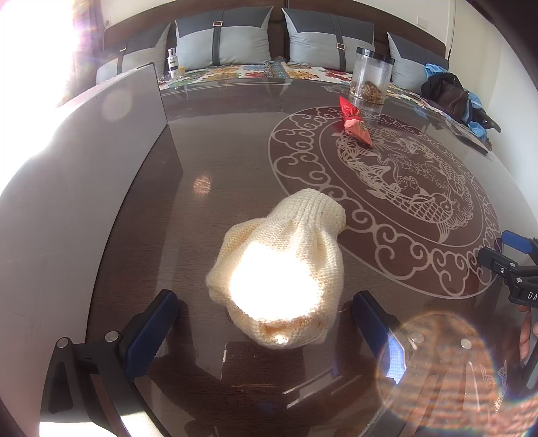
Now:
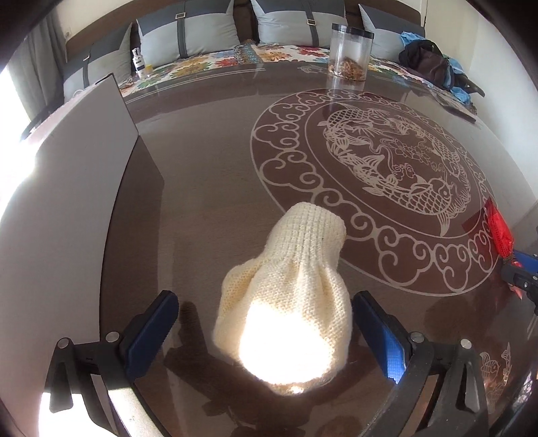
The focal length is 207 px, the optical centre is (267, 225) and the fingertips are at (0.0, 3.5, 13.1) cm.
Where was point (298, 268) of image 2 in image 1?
[297, 226]
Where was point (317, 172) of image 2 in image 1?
[326, 172]
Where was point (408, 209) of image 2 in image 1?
[408, 214]
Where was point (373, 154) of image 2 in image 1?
[380, 164]
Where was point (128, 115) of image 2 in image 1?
[161, 103]
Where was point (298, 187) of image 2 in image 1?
[307, 181]
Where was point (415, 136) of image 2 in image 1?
[423, 156]
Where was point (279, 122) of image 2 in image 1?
[297, 128]
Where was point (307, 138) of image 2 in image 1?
[320, 144]
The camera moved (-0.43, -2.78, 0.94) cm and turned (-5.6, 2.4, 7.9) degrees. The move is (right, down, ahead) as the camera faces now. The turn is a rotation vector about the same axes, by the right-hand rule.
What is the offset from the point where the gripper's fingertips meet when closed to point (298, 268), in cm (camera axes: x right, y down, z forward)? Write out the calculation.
In image 1: (297, 226)
Lens distortion: small
Corrected for the turn = (297, 226) rotated by (5.6, -2.4, -7.9) degrees = (287, 202)
Parallax in y = 202 − 268 = -66 px
Pixels from centre = 202 − 225 = -23 px
Depth = (focal length × move down − pixels from centre × move ahead) / parallax = (207 × (-2.78) − (-23) × 0.94) / (-66) = (-575.46 − (-21.62)) / (-66) = -553.84 / (-66) = 8.4 cm
Right of the camera = (x − centre x) × depth / focal length = (298 − 267) × 8.4 / 207 = 1.3 cm
Down from the camera = (y − centre y) × depth / focal length = (268 − 225) × 8.4 / 207 = 1.7 cm
From the fingertips = (right, down, depth) − fingertips = (1.3, 1.7, 8.4) − (0.0, 3.5, 13.1) = (1.3, -1.8, -4.7) cm
Between the fingers? no
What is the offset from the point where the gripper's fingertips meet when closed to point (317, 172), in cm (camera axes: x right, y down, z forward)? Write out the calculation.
In image 1: (326, 172)
Lens distortion: small
Corrected for the turn = (326, 172) rotated by (5.6, -2.4, -7.9) degrees = (309, 143)
Parallax in y = 143 − 172 = -29 px
Pixels from centre = 143 − 225 = -82 px
Depth = (focal length × move down − pixels from centre × move ahead) / parallax = (207 × (-2.78) − (-82) × 0.94) / (-29) = (-575.46 − (-77.08)) / (-29) = -498.38 / (-29) = 17.2 cm
Right of the camera ≈ 4.3 cm
Down from the camera ≈ -4.6 cm
From the fingertips = (right, down, depth) − fingertips = (4.3, -4.6, 17.2) − (0.0, 3.5, 13.1) = (4.3, -8.1, 4.1) cm
Between the fingers? no
